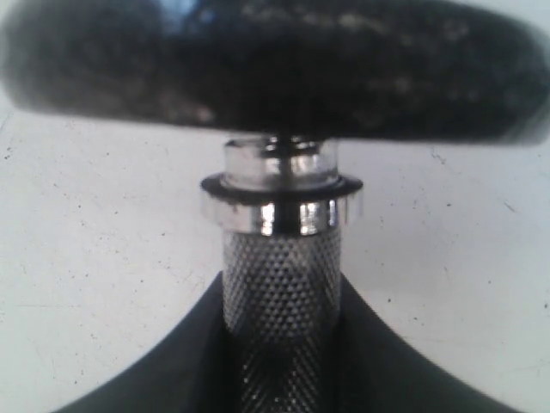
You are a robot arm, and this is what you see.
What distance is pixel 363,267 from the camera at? 0.154 metres.
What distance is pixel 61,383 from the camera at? 0.177 metres.
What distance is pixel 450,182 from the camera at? 0.149 metres.
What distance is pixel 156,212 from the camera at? 0.168 metres.
